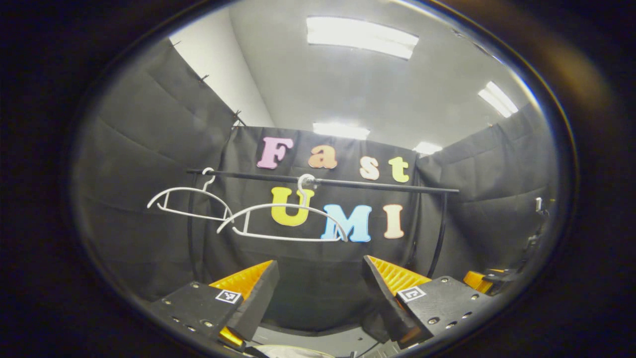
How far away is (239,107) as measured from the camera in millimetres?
2152

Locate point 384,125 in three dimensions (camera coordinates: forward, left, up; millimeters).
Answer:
(3002, -1480, 1354)

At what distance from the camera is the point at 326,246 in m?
1.077

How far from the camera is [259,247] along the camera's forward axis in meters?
1.050

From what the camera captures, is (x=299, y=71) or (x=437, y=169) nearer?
(x=437, y=169)

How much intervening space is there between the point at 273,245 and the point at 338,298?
2.312 ft

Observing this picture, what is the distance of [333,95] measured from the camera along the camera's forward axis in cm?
260.8

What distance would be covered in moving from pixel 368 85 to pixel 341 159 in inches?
74.32

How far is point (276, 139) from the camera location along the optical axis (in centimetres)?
148.4

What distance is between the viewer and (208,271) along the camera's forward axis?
2.986ft

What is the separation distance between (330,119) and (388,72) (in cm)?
182.7

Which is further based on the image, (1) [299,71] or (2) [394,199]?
(1) [299,71]

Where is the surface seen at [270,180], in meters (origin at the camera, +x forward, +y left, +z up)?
(0.470, 0.139, 0.003)

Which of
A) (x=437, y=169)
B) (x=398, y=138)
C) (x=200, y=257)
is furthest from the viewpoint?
(x=398, y=138)

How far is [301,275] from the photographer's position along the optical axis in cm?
97.8

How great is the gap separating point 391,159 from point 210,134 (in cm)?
179.7

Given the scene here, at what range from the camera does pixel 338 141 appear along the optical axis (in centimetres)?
152.5
